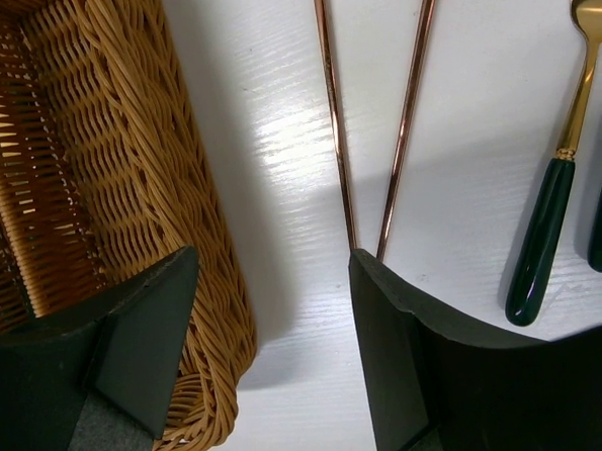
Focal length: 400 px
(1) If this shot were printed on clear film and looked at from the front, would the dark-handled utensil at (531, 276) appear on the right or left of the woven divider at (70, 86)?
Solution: Right
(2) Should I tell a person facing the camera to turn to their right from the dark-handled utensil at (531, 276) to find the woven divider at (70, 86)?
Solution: Yes
